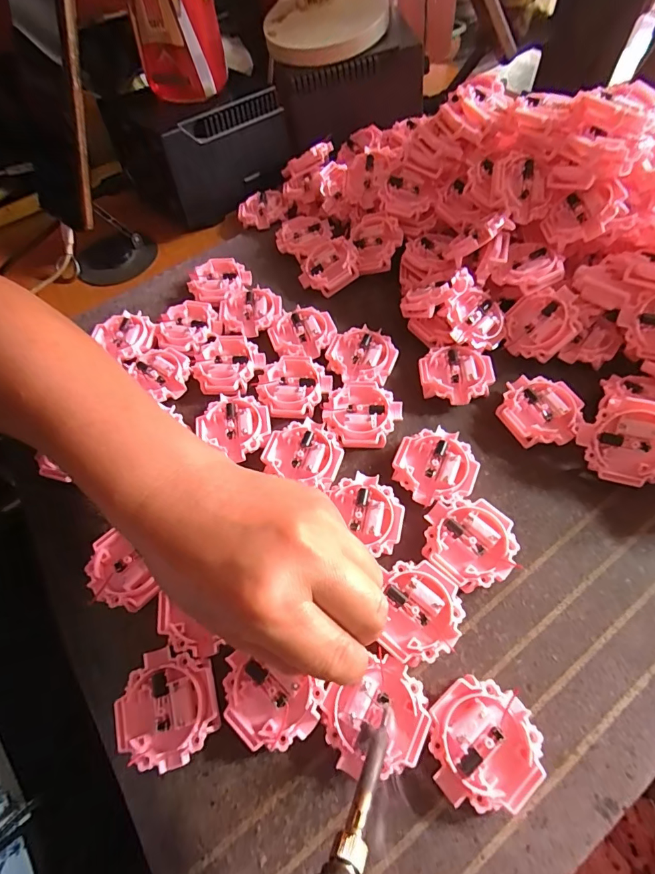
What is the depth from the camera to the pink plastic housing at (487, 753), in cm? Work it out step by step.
Opposite edges: (487, 680), (487, 813)
Physical span across the view ≈ 6.6 cm
Apparent span = 813 − 680 = 133 px
Focal length ≈ 410 px
Depth = focal length × physical span ÷ apparent span = 410 × 6.6 ÷ 133 = 20.3 cm
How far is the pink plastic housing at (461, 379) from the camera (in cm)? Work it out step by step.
Opposite edges: (419, 375), (495, 375)
Physical span across the view ≈ 5.7 cm
Apparent span = 495 − 419 = 76 px
Depth = focal length × physical span ÷ apparent span = 410 × 5.7 ÷ 76 = 30.8 cm
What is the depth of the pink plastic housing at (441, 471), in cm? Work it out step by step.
Opposite edges: (392, 466), (480, 466)
Physical span across the view ≈ 5.9 cm
Apparent span = 480 − 392 = 88 px
Depth = focal length × physical span ÷ apparent span = 410 × 5.9 ÷ 88 = 27.5 cm
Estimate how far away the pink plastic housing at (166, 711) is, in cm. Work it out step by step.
Opposite edges: (166, 646), (166, 773)
Physical span across the view ≈ 6.7 cm
Apparent span = 773 − 646 = 127 px
Depth = focal length × physical span ÷ apparent span = 410 × 6.7 ÷ 127 = 21.6 cm
